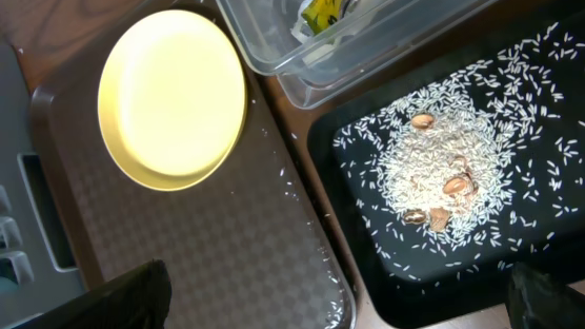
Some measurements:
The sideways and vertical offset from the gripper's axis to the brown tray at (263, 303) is 2.8 in left and 7.7 in down.
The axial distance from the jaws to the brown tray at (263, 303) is 7.2 in.
